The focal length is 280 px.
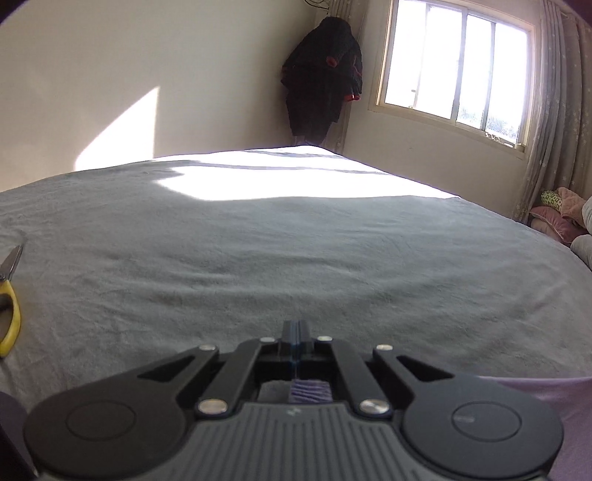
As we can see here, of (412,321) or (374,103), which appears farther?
(374,103)

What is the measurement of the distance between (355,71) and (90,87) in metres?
1.908

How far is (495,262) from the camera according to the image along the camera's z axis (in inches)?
17.06

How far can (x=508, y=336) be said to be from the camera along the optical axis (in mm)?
230

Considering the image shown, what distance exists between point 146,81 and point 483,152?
7.891ft

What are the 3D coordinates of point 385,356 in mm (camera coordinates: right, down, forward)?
(30, 32, 85)

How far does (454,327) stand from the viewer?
235 mm

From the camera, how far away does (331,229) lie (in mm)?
415

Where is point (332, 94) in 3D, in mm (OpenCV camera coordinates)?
(293, -1279, 1845)

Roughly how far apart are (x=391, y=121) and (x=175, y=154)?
1.763 m

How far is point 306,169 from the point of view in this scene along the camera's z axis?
2.847 feet

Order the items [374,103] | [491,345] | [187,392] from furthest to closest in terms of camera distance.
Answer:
[374,103], [491,345], [187,392]

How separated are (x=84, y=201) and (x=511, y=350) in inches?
24.79

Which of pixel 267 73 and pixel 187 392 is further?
pixel 267 73

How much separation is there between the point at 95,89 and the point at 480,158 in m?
2.604

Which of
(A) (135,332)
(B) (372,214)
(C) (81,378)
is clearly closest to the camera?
(C) (81,378)

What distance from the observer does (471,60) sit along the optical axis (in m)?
1.565

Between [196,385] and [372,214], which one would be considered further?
[372,214]

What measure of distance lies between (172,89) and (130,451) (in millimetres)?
1616

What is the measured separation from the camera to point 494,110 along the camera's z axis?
5.499 feet

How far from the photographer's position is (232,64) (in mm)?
1440

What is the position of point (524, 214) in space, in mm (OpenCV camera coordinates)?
(1787, -364, 1569)

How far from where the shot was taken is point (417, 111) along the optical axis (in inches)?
76.67
